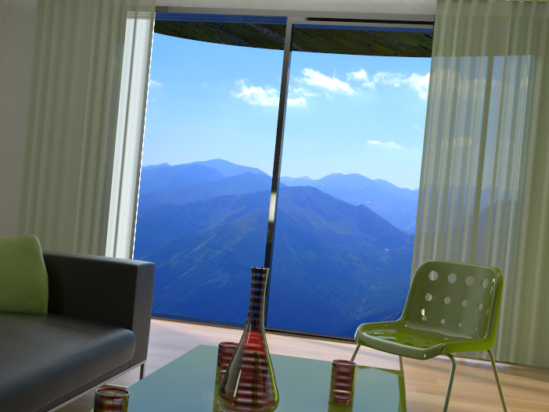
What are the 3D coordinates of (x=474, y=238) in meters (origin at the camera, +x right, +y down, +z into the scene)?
(1.41, 0.23, 4.95)

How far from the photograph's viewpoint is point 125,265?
3068mm

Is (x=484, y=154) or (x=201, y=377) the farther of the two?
(x=484, y=154)

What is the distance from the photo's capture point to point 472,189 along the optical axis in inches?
195

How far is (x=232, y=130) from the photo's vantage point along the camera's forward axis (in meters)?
11.5

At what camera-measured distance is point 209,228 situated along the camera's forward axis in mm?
11474

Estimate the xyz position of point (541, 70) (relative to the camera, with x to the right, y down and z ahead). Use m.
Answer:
(1.86, -0.94, 4.91)

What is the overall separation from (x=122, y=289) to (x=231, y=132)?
8.61 meters

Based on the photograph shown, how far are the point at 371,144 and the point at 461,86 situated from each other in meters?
6.37

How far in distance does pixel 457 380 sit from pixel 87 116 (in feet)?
11.1

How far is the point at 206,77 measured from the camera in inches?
452

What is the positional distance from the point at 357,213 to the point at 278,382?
925 cm

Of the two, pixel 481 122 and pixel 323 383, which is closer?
pixel 323 383

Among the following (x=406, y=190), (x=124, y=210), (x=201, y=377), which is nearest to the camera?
(x=201, y=377)

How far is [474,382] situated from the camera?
4.22 m

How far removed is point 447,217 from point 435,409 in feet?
6.06

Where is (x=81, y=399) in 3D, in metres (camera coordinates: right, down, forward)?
(-0.86, 0.86, 3.04)

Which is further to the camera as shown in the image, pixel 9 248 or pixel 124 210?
pixel 124 210

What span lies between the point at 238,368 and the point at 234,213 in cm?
974

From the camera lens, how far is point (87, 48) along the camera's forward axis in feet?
18.0

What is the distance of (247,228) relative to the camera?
11524 millimetres

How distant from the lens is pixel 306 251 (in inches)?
452

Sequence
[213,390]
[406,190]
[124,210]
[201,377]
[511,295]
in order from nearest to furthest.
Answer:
[213,390] < [201,377] < [511,295] < [124,210] < [406,190]
